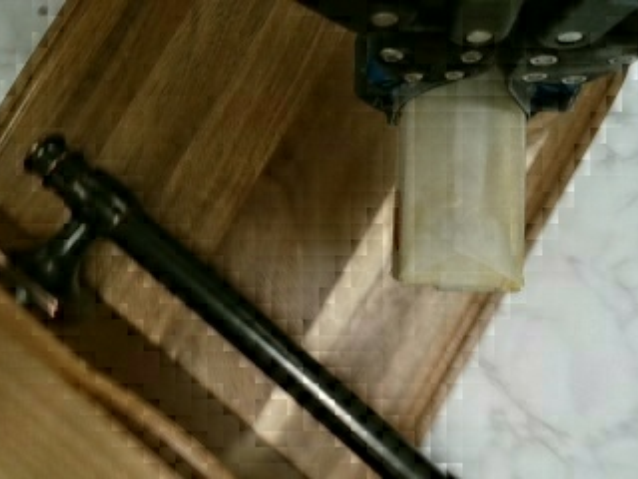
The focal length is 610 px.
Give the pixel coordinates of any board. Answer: x=234, y=150
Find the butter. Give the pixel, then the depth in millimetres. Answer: not in frame
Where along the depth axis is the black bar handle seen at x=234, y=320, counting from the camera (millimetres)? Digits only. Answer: 305
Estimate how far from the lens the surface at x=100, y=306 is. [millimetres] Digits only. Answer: 353
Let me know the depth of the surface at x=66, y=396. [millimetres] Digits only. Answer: 360
